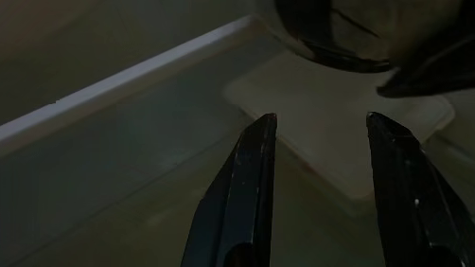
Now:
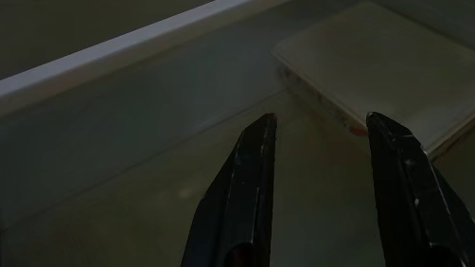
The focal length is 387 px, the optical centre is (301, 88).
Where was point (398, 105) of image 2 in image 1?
[345, 141]
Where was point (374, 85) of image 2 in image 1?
[321, 122]
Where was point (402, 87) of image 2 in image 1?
[348, 123]
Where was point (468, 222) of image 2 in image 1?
on the gripper
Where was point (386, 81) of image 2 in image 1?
[333, 118]
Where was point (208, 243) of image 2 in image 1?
on the gripper
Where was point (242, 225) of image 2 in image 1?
on the gripper
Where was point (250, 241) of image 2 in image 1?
on the gripper
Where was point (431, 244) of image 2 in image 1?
on the gripper
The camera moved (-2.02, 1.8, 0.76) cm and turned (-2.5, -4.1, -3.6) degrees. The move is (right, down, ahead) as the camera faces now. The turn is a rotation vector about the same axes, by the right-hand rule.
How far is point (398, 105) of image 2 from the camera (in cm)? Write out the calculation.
Same point in image 1: (345, 141)
Lens distortion: small
Corrected for the turn = (345, 141) rotated by (2.5, 4.1, 3.6) degrees = (370, 128)
Disparity in x = 370 - 398 = -28 px
Pixels from centre = 370 - 301 = 69 px
Depth = (focal length · move right - pixels from centre · move ahead) / disparity = (387 · (-2.02) - 69 · 0.76) / (-28) = (-781.74 - 52.44) / (-28) = -834.18 / (-28) = 29.8 cm
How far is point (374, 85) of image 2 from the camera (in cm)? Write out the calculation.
Same point in image 1: (321, 122)
Lens distortion: small
Corrected for the turn = (321, 122) rotated by (2.5, 4.1, 3.6) degrees = (347, 107)
Disparity in x = 347 - 374 = -27 px
Pixels from centre = 347 - 301 = 46 px
Depth = (focal length · move right - pixels from centre · move ahead) / disparity = (387 · (-2.02) - 46 · 0.76) / (-27) = (-781.74 - 34.96) / (-27) = -816.7 / (-27) = 30.2 cm
